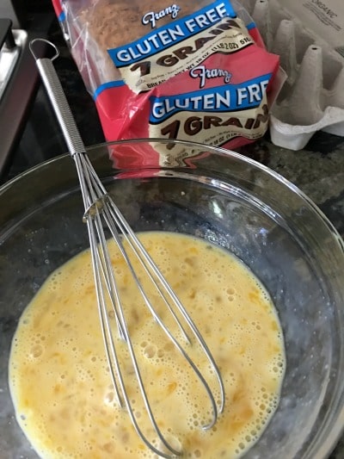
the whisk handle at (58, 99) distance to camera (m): 0.663
